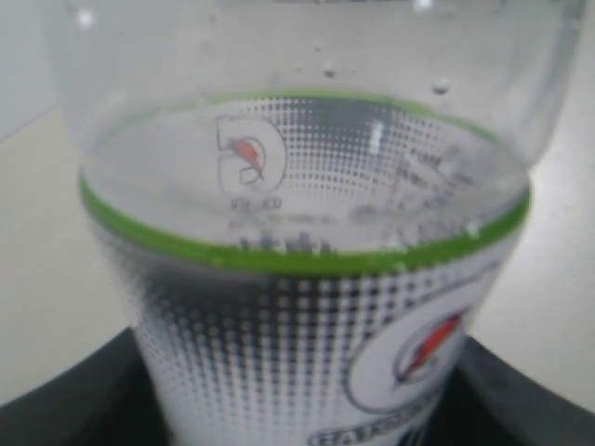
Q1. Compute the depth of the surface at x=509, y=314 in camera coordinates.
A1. 204 millimetres

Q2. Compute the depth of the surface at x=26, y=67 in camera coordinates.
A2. 409 millimetres

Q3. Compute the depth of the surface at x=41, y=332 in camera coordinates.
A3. 235 millimetres

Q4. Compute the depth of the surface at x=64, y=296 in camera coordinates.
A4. 252 millimetres

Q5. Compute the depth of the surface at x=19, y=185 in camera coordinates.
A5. 356 millimetres

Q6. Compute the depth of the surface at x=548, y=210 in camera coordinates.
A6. 254 millimetres

